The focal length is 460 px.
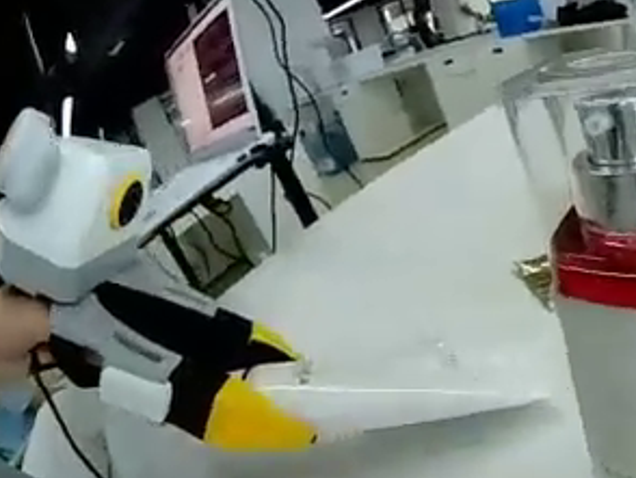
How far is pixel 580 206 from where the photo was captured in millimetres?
80

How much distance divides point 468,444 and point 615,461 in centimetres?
11.0

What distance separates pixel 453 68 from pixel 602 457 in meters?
2.87

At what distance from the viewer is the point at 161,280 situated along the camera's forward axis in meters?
0.25

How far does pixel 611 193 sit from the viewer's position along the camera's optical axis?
0.07 m

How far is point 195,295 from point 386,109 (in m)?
3.53

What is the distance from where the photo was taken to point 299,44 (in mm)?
3941

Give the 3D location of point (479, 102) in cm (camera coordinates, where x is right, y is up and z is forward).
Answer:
(92.9, 86.5, 260.8)

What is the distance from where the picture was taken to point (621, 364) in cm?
8.1

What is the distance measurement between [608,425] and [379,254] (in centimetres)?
35.8

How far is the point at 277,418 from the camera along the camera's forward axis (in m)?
0.19

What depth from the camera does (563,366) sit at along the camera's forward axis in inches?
8.27

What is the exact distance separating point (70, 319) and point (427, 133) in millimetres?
3767

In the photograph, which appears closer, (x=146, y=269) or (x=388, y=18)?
(x=146, y=269)

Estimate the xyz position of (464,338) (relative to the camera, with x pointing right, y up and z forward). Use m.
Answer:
(0.092, -0.063, 0.274)

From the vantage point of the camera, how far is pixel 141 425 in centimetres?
40.0

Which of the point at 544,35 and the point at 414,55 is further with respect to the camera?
the point at 414,55

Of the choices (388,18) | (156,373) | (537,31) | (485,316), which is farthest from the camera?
(388,18)

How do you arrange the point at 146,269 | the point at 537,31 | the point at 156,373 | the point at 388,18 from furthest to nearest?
1. the point at 388,18
2. the point at 537,31
3. the point at 146,269
4. the point at 156,373

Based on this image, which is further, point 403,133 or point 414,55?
point 403,133

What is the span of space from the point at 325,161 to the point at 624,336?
12.860 feet

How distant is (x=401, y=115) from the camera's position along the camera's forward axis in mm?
3627

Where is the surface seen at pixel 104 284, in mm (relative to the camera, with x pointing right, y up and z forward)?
(-113, -18, 220)
